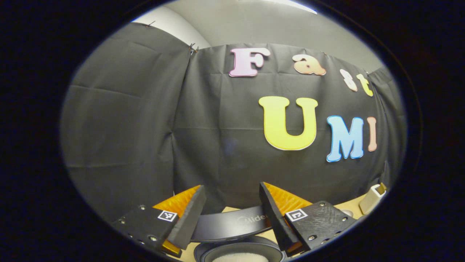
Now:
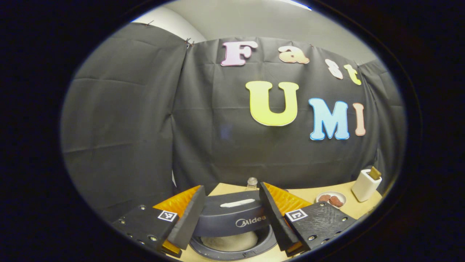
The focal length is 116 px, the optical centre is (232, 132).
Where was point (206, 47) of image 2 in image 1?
[211, 53]
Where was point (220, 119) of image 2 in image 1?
[228, 142]
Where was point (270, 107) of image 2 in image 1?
[286, 128]
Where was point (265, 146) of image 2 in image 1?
[279, 172]
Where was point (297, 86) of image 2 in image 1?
[316, 103]
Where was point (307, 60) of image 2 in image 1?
[324, 71]
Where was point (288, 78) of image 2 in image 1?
[305, 92]
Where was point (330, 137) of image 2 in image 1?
[345, 157]
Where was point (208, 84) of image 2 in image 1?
[215, 98]
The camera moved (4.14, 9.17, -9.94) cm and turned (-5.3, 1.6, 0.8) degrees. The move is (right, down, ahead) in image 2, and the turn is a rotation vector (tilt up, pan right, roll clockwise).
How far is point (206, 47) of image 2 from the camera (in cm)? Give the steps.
Same point in image 1: (211, 53)
Lens distortion: too large to triangulate
Depth by eye: about 78.5 cm
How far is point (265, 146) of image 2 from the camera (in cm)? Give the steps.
Same point in image 1: (279, 172)
Lens distortion: too large to triangulate
Depth by eye: about 68.5 cm
